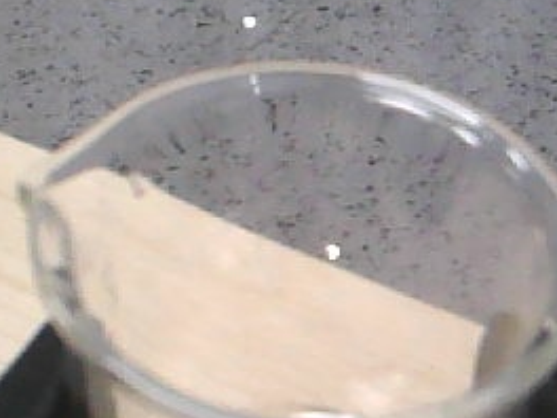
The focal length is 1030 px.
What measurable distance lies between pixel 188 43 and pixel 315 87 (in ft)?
0.678

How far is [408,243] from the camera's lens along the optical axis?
109mm

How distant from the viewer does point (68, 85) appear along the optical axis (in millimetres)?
288

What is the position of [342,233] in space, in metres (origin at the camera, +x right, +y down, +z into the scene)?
(0.007, 0.003, 0.113)

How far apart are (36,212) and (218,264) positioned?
0.024 m

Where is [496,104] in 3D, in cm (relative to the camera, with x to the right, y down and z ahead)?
(6.0, -2.9, 28.1)

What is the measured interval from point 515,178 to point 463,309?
0.018m

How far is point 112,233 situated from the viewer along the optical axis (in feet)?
0.333

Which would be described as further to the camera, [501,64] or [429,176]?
[501,64]

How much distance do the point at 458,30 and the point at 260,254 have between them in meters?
0.212

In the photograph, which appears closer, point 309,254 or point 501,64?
point 309,254

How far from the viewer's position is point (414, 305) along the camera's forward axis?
11.8cm

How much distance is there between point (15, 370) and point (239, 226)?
0.027 meters

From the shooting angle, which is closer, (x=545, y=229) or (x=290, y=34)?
(x=545, y=229)

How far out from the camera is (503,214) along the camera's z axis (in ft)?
0.314

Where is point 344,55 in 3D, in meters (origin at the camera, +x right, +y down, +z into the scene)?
(0.019, -0.045, 0.299)

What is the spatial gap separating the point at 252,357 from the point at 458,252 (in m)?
0.033

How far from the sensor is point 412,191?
104 mm

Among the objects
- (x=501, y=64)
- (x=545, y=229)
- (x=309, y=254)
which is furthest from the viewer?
(x=501, y=64)

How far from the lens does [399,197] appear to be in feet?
0.344

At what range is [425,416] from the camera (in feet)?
0.256

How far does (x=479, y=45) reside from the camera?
30.5cm

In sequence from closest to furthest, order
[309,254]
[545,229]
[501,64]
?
[545,229], [309,254], [501,64]
